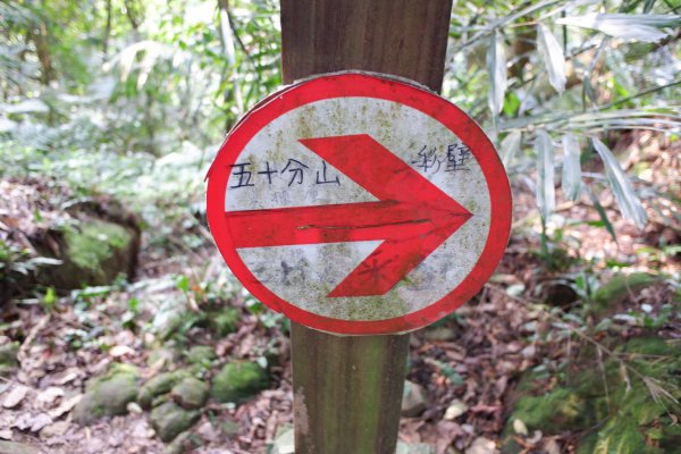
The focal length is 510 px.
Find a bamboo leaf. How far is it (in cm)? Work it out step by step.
Position in the image: (625, 25)
Endpoints: (556, 20), (680, 25)
Apparent size = sqrt((680 - 556)^2 + (25 - 20)^2) = 124 px
Actual size: about 19.6 cm
Depth = focal length * actual size / apparent size = 510 * 19.6 / 124 = 80.6 cm
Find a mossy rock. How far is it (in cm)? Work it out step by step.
Position in the image: (89, 252)
Endpoints: (40, 272), (139, 243)
Apparent size = sqrt((139 - 40)^2 + (272 - 243)^2) = 103 px
Actual size: about 38.8 cm
Depth = focal length * actual size / apparent size = 510 * 38.8 / 103 = 192.1 cm
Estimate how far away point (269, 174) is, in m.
0.64
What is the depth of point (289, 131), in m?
0.62
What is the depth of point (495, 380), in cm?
148.6
